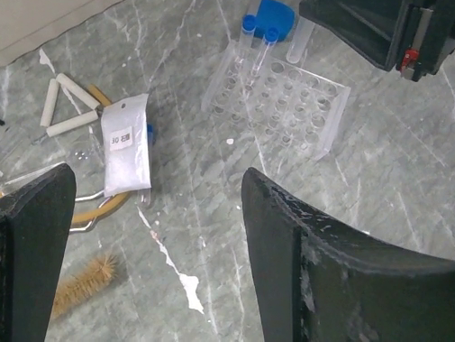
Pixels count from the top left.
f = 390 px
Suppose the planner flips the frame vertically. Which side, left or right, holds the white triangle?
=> Left
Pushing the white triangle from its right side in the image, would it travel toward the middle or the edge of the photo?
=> The edge
